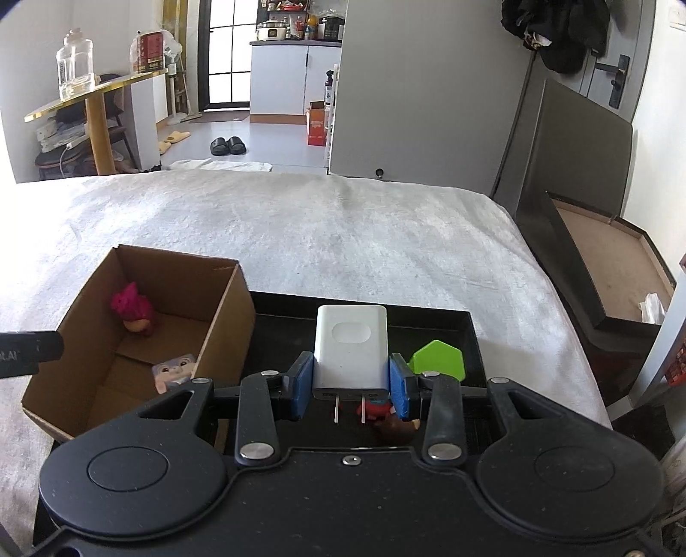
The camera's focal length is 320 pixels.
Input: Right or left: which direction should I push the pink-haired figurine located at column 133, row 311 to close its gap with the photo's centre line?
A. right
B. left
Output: A
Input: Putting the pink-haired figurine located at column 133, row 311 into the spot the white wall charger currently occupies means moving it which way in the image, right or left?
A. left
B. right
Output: B
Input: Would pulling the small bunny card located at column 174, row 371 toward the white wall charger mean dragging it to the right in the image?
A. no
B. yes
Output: B
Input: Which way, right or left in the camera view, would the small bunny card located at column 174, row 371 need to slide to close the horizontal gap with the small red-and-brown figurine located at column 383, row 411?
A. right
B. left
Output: A
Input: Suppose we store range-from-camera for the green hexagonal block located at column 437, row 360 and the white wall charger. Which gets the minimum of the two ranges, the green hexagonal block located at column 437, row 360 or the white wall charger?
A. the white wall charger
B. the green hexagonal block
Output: A
